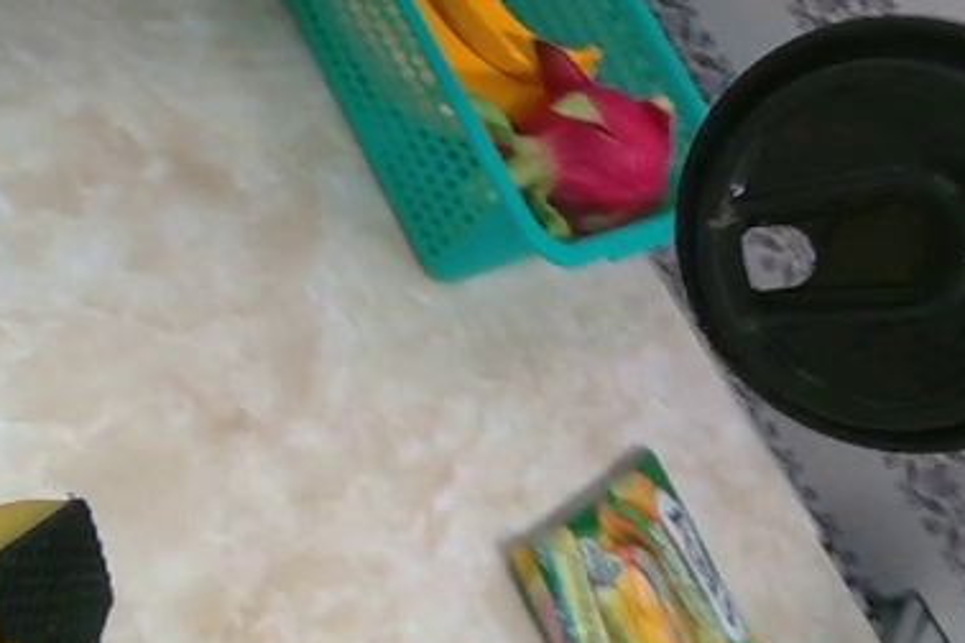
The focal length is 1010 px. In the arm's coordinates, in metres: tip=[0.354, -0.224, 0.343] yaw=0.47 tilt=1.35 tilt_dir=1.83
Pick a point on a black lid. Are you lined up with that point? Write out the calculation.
Black lid: pixel (905, 230)
Spot straight below the gripper: below the picture
Error right in the picture ≈ 0.074 m
Error up in the picture ≈ 0.086 m
Picture right, in the arm's axes = (cos(yaw), sin(yaw)) = (cos(0.47), sin(0.47)) = (0.892, 0.453)
Picture up, in the arm's axes = (-sin(yaw), cos(yaw)) = (-0.453, 0.892)
Move = error right * picture right + error up * picture up = 0.074 * (0.892, 0.453) + 0.086 * (-0.453, 0.892) = (0.027, 0.110) m
New position = tip + move = (0.354, -0.224) + (0.027, 0.110) = (0.381, -0.114) m
Distance to move = sqrt(0.027^2 + 0.110^2) = 0.113 m
Lined up (within 0.02 m)? 0.113 >= 0.02, so no
